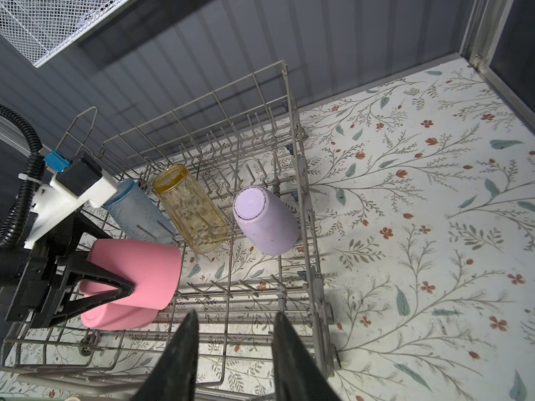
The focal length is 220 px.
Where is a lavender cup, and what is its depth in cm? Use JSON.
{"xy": [265, 219], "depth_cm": 28.1}
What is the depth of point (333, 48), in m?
0.481
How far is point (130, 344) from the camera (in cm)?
43.9
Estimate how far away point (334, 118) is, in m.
0.502
